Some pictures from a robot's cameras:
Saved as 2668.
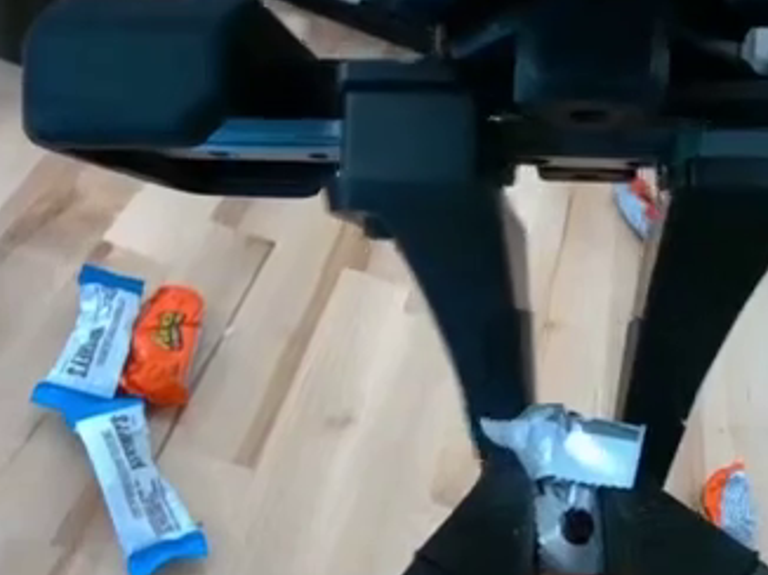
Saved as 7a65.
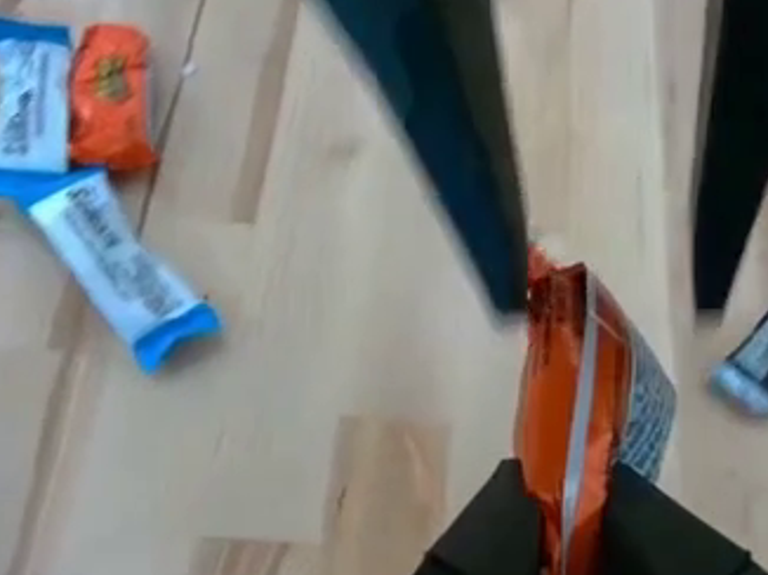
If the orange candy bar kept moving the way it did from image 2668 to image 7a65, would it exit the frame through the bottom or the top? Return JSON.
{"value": "the top"}
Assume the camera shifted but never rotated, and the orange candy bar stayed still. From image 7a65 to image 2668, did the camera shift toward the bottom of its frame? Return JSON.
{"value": "no"}
